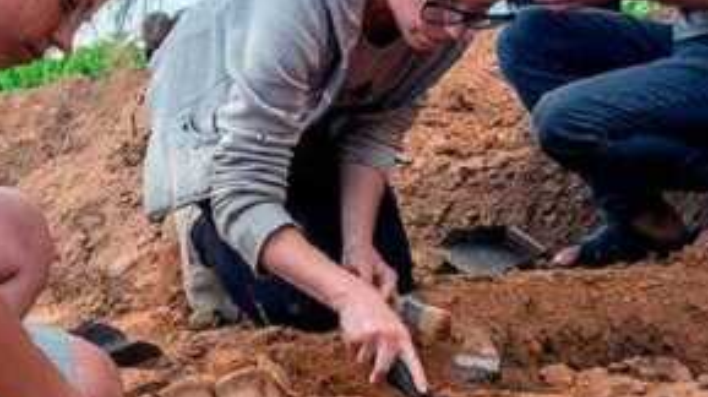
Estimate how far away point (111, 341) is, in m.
3.289
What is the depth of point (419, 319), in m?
3.385
